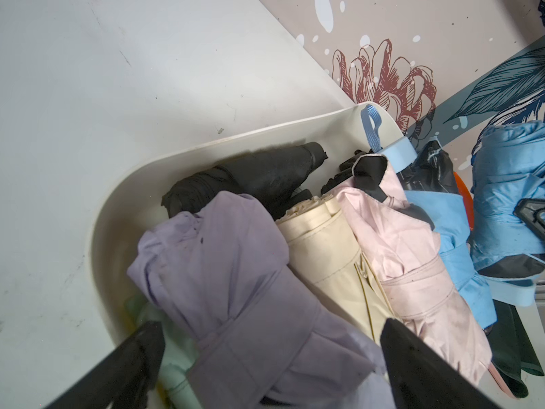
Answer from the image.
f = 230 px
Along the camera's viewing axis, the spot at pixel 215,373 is 4.0 inches out.
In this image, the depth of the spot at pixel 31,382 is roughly 5.0 inches.
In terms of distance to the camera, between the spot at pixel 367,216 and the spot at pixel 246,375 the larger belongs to the spot at pixel 367,216.
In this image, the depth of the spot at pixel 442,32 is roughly 14.9 inches.
